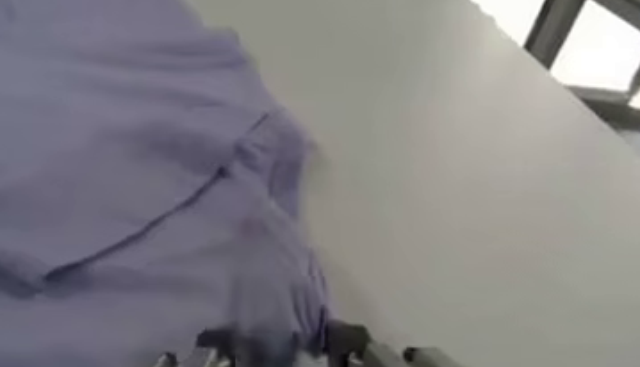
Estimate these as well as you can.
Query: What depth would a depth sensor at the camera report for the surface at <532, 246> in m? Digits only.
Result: 0.35
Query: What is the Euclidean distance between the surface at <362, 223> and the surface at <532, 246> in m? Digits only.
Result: 0.10
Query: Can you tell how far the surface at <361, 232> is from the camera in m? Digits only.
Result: 0.32
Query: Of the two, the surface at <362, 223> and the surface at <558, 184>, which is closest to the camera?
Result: surface at <362, 223>
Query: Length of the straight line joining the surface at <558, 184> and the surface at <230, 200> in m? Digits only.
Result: 0.24
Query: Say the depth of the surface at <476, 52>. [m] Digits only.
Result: 0.58
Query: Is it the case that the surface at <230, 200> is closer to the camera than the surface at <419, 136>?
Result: yes
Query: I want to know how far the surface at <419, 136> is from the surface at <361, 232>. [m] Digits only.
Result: 0.13
